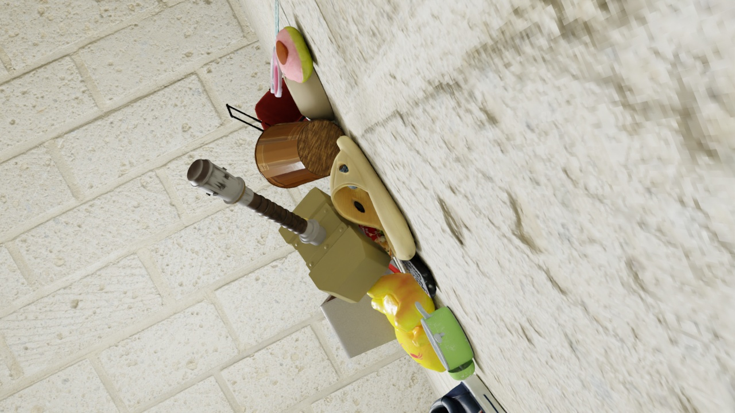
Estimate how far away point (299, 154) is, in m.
0.92
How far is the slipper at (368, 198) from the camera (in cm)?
80.4
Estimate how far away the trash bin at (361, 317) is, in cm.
109.2
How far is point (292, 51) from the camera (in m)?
0.83
